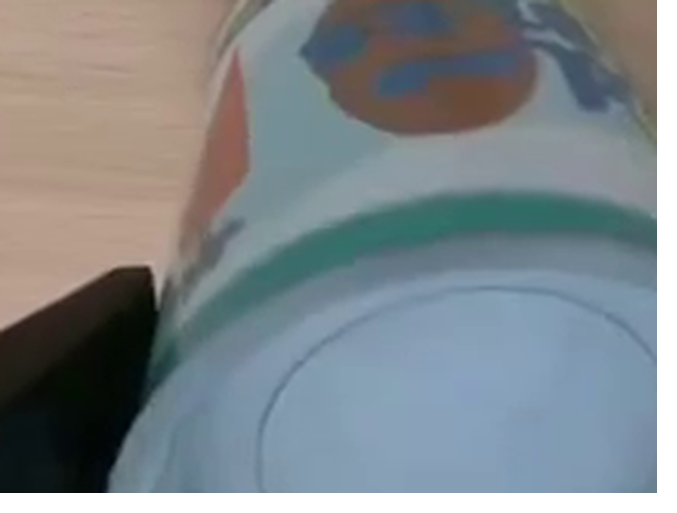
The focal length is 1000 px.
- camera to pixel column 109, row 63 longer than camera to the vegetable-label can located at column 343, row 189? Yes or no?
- yes
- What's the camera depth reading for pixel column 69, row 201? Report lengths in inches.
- I'd say 6.6 inches.
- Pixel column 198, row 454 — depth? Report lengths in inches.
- It's about 3.7 inches away.
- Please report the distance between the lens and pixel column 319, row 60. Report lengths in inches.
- That's 4.4 inches.
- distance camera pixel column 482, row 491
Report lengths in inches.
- Looks like 3.9 inches.
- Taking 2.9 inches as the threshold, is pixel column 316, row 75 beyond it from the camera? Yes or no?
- yes
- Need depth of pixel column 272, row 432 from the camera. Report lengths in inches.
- Depth: 3.7 inches.
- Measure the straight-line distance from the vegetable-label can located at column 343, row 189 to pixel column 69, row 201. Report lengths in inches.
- Best guess: 3.6 inches.
